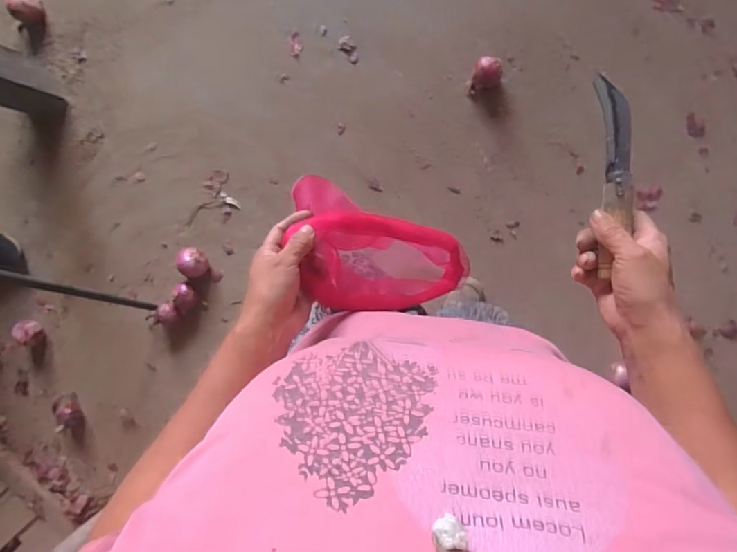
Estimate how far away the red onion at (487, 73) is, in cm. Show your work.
Edge pixels: (484, 56), (484, 90)
True span ≈ 9.4 cm
Span in pixels = 90 - 56 = 34 px
Focal length ≈ 480 px
Depth = focal length × true span / span in pixels = 480 × 9.4 / 34 = 132.7 cm
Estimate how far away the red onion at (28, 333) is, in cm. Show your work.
Edge pixels: (11, 333), (45, 333)
True span ≈ 10.9 cm
Span in pixels = 45 - 11 = 34 px
Depth = focal length × true span / span in pixels = 480 × 10.9 / 34 = 153.9 cm
